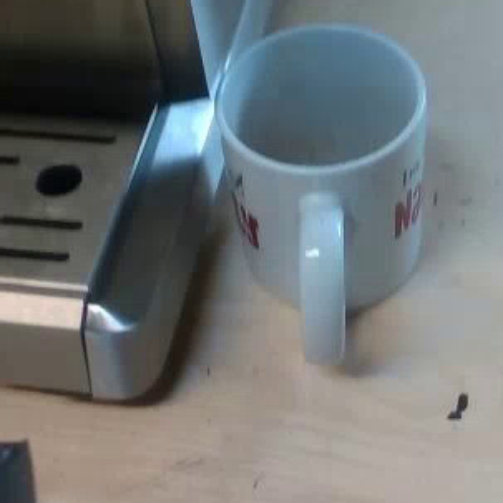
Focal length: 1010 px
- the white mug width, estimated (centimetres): 7.7
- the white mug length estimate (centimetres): 13.7
